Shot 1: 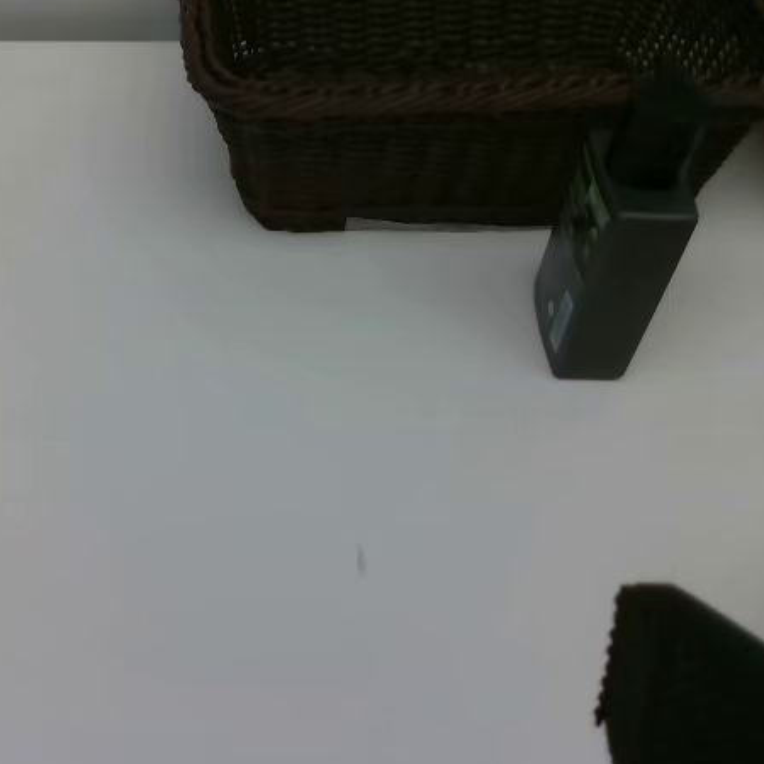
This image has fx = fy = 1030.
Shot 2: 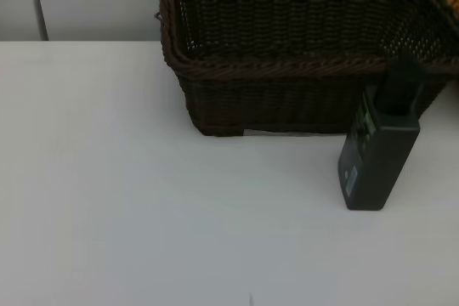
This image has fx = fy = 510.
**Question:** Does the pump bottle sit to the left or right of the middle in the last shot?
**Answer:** right

